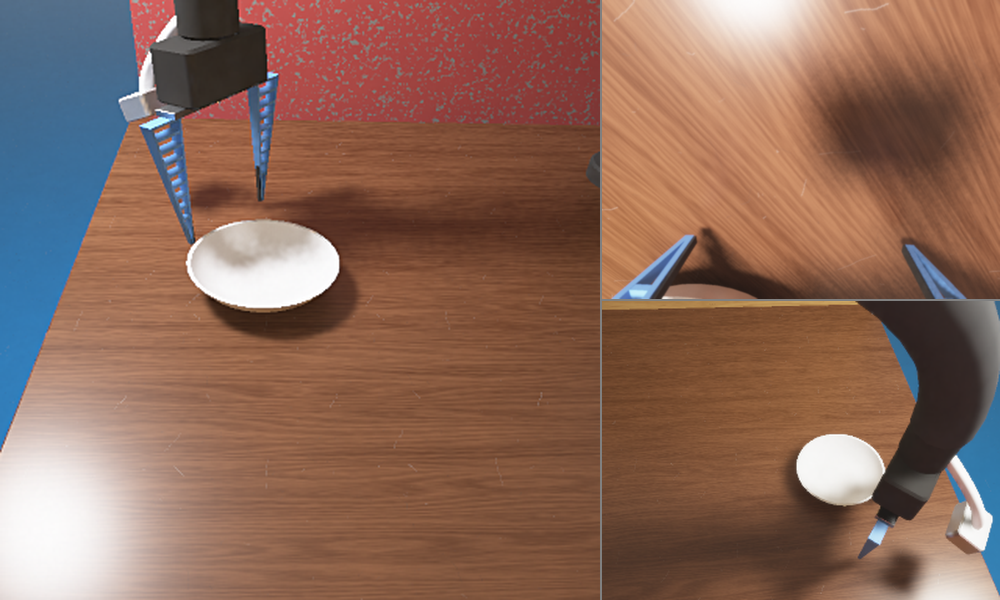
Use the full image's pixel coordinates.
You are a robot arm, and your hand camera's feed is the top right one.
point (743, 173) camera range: 0.111 meters.
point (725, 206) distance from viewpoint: 0.119 meters.
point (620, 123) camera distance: 0.103 meters.
